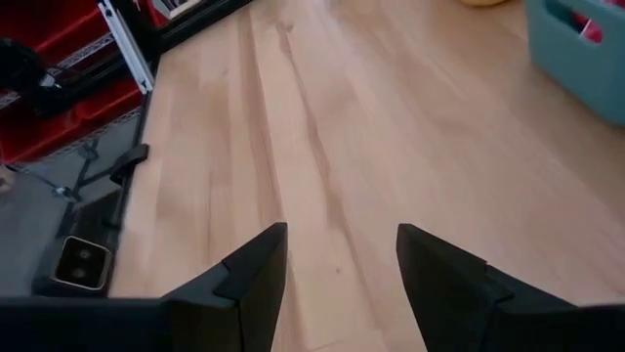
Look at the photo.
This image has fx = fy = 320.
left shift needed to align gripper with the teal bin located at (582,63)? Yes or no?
no
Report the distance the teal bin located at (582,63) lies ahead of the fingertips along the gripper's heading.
That'd be 9.9 cm.
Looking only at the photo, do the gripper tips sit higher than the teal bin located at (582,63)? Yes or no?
No.
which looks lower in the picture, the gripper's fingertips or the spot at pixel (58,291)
In the picture, the spot at pixel (58,291) appears lower than the gripper's fingertips.
